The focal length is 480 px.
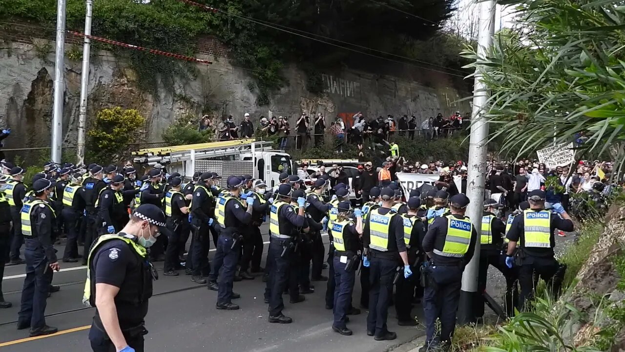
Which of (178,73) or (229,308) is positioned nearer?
(229,308)

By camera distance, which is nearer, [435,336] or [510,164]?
[510,164]

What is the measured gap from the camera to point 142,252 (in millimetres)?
3703

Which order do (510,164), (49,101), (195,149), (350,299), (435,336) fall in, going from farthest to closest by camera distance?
1. (49,101)
2. (195,149)
3. (350,299)
4. (435,336)
5. (510,164)

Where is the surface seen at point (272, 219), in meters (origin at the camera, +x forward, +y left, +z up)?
(7.62, 0.64, -0.69)

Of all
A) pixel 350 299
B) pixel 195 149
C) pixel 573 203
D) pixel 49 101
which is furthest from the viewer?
pixel 49 101

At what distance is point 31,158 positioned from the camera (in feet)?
63.4

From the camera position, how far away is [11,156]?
62.0 ft

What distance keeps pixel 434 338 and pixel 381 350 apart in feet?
2.48

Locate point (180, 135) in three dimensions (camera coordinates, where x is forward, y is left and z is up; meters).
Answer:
(21.14, 5.76, 1.78)

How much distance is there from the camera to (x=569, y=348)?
3523 mm

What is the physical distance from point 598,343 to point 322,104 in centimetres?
2693

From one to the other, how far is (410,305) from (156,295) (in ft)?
13.7

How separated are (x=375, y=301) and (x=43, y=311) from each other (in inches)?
173

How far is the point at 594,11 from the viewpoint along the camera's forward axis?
10.9ft

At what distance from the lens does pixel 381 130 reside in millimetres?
27938

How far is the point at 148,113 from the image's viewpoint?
23000 mm

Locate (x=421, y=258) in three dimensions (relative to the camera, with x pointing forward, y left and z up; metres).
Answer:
(7.38, -1.67, -1.26)

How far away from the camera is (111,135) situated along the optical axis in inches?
804

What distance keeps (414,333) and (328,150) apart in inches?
784

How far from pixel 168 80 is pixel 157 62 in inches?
38.1

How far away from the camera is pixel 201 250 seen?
9.23 metres

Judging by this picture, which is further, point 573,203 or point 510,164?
point 573,203
